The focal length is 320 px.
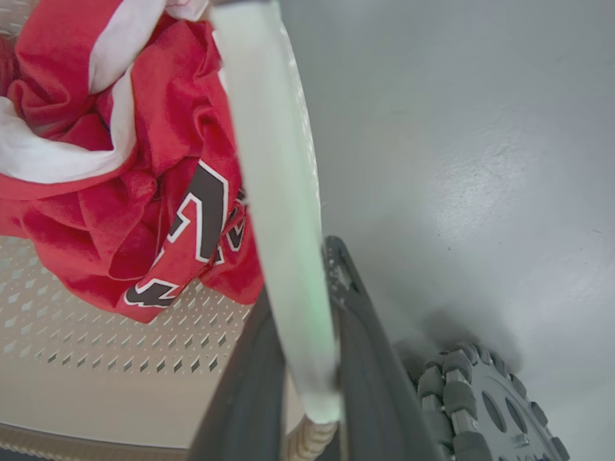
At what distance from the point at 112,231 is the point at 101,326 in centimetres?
8.7

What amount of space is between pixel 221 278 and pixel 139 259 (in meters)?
0.054

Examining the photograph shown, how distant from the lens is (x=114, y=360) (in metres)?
0.207

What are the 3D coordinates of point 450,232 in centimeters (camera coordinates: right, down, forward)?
(9.4, 0.1, 20.6)

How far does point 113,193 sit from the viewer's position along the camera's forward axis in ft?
0.601

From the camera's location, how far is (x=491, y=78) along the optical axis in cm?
16.4

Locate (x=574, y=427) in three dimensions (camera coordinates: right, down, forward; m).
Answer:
(0.253, 0.187, 0.286)

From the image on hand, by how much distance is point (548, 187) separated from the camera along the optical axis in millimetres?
182

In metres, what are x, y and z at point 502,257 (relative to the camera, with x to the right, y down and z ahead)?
(0.131, 0.018, 0.209)

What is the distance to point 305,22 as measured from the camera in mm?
164

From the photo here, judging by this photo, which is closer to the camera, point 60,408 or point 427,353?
point 60,408

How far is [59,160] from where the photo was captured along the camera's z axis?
16.7 cm

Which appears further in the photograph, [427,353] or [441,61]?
[427,353]

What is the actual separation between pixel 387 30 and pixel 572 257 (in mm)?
184

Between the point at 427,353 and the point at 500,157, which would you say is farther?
the point at 427,353

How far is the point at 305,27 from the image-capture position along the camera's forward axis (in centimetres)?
16.5

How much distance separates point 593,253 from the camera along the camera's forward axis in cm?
19.7

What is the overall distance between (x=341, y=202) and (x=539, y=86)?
0.125 m

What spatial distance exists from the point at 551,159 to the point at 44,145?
28.1cm

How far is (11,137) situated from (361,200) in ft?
0.663

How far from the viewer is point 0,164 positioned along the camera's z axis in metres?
0.166
